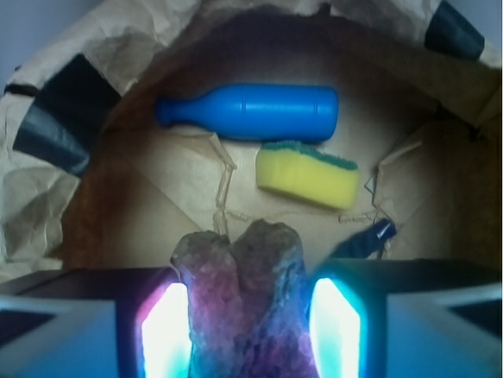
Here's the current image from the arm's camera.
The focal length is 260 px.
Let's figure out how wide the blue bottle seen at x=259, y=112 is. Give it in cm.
Around 3.3 centimetres
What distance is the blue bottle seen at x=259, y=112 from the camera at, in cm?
Around 15.6 centimetres
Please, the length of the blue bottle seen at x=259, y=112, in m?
Around 0.113 metres
